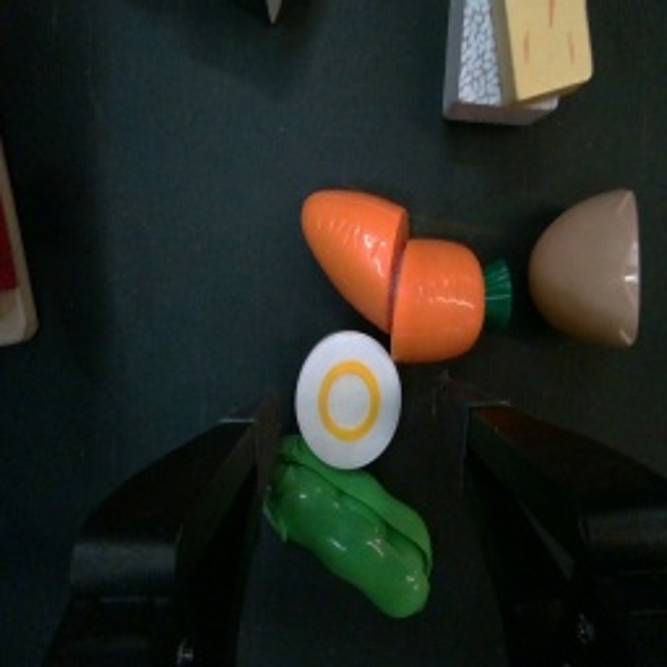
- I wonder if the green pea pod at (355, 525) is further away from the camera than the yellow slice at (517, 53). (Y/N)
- Y
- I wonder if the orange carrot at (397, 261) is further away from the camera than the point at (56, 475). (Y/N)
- N
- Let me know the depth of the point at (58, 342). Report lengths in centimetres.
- Close to 17.4 centimetres.
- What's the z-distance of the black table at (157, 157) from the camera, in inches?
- Depth: 6.4 inches.
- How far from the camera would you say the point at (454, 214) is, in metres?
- 0.169 metres from the camera.
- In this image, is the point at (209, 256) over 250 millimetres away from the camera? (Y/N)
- N
